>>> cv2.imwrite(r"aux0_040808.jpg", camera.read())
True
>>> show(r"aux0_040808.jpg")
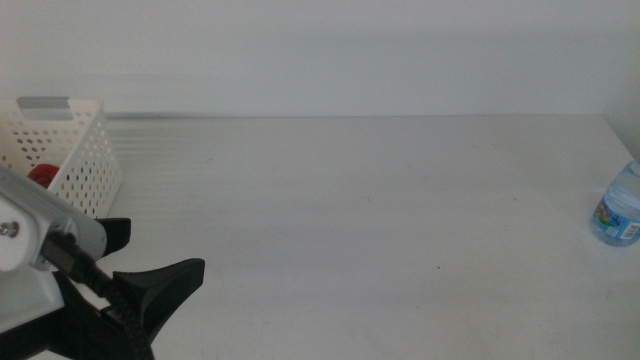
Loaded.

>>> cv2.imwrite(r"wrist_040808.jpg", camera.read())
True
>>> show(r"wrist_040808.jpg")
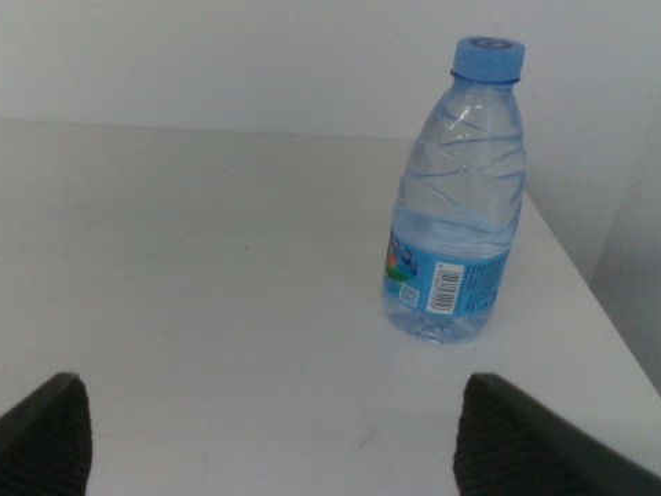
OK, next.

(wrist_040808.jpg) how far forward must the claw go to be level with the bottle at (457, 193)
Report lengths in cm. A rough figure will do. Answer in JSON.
{"answer_cm": 21}
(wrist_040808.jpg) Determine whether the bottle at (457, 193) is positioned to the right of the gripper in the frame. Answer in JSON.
{"answer": true}
